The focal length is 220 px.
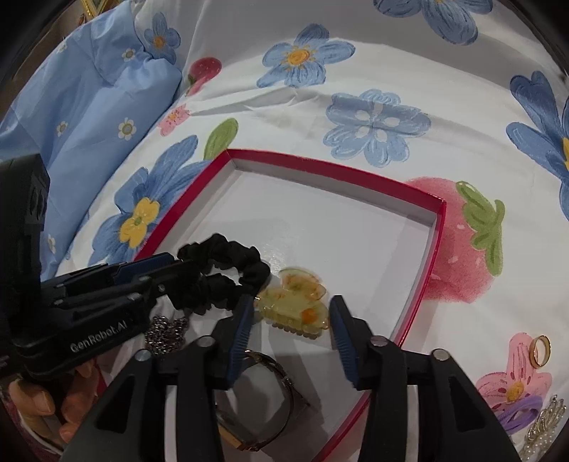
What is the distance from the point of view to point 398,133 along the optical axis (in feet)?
0.57

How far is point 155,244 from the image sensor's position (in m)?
0.18

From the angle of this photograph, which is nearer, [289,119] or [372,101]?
[372,101]

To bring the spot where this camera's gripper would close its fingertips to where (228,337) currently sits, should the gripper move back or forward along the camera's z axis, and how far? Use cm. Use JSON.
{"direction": "back", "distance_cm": 4.8}

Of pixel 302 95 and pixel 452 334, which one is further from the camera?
pixel 302 95

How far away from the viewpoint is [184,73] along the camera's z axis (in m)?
0.35

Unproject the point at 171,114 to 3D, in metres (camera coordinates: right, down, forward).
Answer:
(-0.237, -0.261, 0.338)

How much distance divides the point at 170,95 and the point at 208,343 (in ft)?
1.81

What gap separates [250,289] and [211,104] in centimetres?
32.7

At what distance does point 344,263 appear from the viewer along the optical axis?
142mm

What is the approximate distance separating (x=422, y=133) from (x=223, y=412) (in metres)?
0.28

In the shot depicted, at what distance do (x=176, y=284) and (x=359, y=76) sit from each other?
283 millimetres

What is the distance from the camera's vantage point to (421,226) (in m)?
0.14

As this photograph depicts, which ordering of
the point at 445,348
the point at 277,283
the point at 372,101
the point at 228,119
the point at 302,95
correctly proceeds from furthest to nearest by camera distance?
the point at 228,119 > the point at 302,95 > the point at 372,101 > the point at 277,283 > the point at 445,348

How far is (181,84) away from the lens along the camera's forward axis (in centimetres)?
37.2

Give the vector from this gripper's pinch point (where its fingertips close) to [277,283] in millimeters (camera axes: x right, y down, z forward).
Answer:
(-9, -9, 18)

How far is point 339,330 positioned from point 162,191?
269mm

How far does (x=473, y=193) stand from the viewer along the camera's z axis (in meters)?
0.12

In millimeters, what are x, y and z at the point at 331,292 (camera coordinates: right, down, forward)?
(26, 31, 134)

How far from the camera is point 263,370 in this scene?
0.393 ft

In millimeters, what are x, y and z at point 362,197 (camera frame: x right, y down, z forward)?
(55, -35, 158)

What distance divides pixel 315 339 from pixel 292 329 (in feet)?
0.05

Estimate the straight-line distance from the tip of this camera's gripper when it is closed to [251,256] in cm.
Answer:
4.3

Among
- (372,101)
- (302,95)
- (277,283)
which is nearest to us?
(277,283)

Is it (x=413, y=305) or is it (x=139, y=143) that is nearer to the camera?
(x=413, y=305)

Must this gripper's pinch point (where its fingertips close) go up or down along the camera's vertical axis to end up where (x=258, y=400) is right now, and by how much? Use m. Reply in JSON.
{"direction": "down", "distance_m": 0.061}

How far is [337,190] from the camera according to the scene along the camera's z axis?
0.17 m
